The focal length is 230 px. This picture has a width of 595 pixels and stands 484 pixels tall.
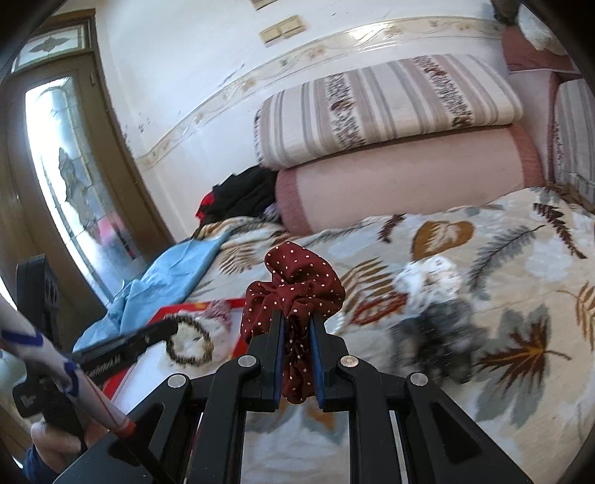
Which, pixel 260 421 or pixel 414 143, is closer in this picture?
pixel 260 421

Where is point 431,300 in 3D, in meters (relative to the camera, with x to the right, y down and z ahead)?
(0.167, 0.052, 0.237)

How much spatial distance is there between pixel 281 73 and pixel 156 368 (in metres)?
0.96

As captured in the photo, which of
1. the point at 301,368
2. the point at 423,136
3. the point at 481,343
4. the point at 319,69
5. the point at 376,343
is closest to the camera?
the point at 301,368

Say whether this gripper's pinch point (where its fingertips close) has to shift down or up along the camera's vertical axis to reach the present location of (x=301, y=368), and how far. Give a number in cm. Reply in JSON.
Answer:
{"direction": "down", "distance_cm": 2.0}

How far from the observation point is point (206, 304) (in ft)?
1.35

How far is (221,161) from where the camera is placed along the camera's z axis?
944 mm

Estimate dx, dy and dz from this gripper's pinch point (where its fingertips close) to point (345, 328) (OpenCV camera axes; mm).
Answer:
(67, 56, 156)

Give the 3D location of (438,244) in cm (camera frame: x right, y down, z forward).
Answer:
(25.4, -2.4, 34.3)

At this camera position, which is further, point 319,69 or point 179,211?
point 179,211

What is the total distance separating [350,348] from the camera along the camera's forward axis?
0.838ft

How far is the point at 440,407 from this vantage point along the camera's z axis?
0.05 m

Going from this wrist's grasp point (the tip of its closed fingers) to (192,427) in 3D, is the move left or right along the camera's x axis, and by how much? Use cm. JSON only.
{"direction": "left", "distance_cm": 3.4}

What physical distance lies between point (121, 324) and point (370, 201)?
2.213 feet

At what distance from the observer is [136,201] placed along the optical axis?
3.423ft

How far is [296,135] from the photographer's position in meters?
0.51

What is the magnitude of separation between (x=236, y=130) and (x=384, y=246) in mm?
788

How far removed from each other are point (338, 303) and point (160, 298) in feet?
1.89

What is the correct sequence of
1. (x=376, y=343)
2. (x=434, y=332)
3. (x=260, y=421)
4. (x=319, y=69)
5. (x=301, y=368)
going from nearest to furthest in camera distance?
(x=301, y=368) < (x=434, y=332) < (x=260, y=421) < (x=376, y=343) < (x=319, y=69)

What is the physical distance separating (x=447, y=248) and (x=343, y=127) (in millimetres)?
339

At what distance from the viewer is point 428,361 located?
163mm

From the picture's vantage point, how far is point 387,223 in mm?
480

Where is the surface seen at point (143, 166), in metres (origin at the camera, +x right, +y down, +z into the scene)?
(-0.881, -0.534, 1.056)

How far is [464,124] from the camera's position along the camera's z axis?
33.1cm

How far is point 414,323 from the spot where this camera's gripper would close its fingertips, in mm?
139

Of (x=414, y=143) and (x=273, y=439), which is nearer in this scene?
(x=273, y=439)

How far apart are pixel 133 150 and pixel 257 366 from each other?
1.46 metres
